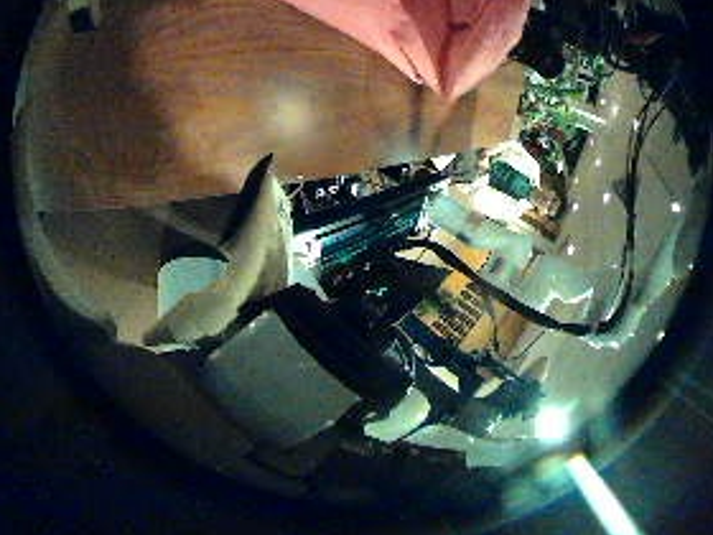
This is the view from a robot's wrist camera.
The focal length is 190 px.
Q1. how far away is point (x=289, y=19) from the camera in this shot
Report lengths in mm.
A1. 52

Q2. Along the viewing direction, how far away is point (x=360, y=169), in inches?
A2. 8.7

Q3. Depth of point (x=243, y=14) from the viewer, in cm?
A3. 3.7

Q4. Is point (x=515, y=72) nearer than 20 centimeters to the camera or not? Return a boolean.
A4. False

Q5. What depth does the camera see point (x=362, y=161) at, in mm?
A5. 212

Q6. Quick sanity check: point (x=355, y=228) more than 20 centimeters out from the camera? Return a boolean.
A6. True

